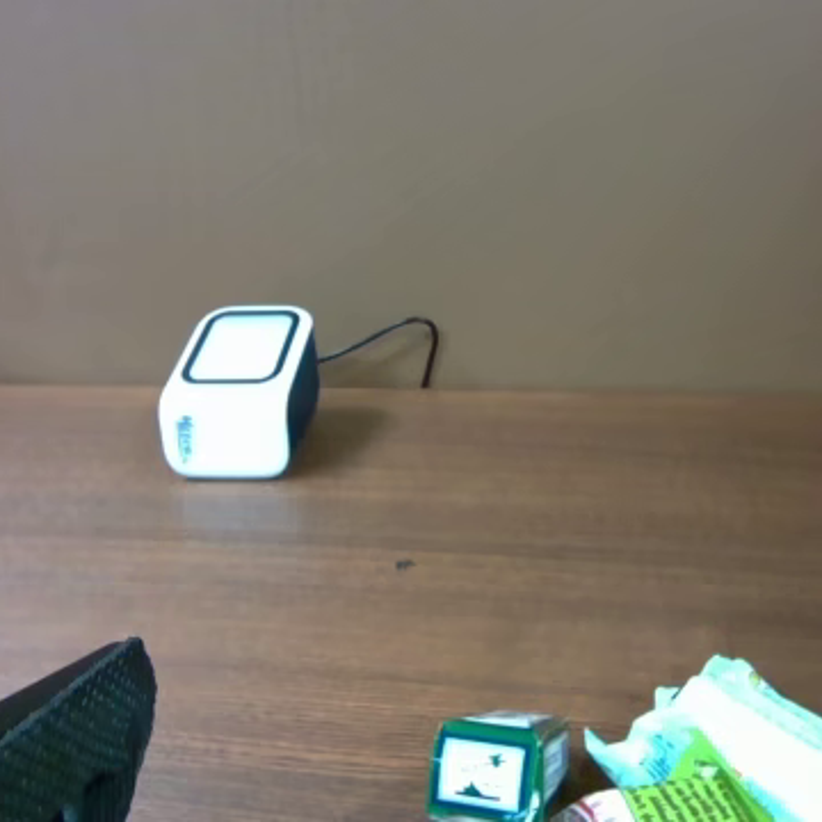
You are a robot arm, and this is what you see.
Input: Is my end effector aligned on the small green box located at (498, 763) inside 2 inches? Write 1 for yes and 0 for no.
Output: 0
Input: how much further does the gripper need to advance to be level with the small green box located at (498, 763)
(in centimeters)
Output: 7.5 centimeters along the approach axis.
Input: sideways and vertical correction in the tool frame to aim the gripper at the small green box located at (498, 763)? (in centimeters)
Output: Move the gripper 0.3 centimeters to the left and 10.5 centimeters down.
